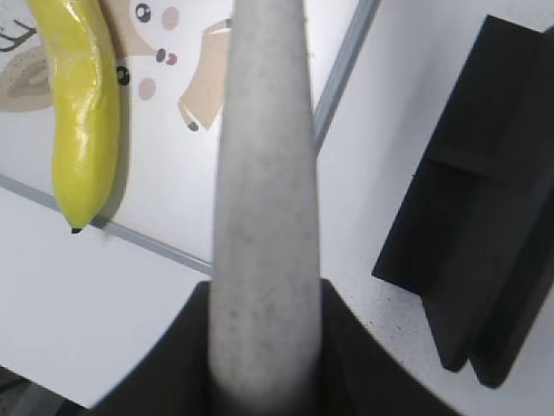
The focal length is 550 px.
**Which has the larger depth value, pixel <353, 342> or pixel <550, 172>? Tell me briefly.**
It would be pixel <550, 172>.

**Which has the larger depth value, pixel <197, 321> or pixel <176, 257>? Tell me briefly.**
It would be pixel <176, 257>.

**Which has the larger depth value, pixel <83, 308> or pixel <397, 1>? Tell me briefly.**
It would be pixel <83, 308>.

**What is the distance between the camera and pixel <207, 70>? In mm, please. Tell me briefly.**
I'd say 323 millimetres.

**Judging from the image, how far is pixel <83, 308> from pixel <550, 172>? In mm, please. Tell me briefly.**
Somewhere around 294 millimetres.

